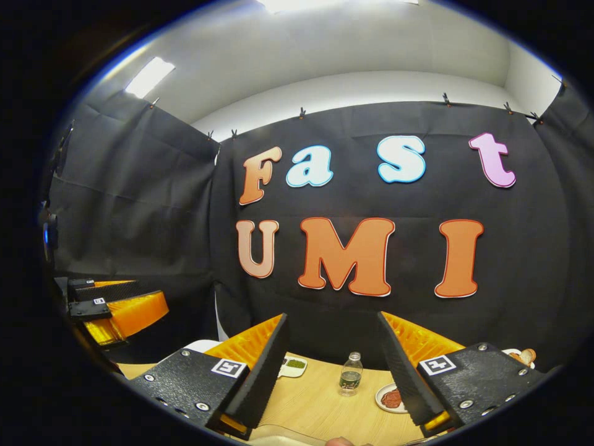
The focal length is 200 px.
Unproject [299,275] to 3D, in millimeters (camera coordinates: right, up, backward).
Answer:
(6, -232, -744)

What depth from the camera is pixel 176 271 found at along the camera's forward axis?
0.85 metres

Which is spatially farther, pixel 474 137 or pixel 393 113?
pixel 393 113

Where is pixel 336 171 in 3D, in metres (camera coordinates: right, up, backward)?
(0.147, 0.227, -0.728)

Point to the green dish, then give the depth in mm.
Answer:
(295, 364), 574 mm

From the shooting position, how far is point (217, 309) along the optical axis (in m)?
0.86

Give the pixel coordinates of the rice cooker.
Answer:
[200, 345]

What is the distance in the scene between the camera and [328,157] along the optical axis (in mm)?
753

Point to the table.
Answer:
(317, 402)

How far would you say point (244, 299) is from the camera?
87.0 cm

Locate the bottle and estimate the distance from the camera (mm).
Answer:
(351, 375), 356 mm

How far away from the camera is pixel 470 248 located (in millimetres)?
440

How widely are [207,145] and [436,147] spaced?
1.23 metres

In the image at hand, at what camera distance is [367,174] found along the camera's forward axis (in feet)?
2.17

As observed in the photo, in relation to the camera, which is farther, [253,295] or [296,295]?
[253,295]

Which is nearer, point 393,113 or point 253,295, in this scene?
point 393,113

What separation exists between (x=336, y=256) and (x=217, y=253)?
0.63 meters

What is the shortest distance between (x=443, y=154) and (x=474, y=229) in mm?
326

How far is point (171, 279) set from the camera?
2.749ft

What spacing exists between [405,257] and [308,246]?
35.5cm

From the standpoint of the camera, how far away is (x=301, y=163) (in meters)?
0.81
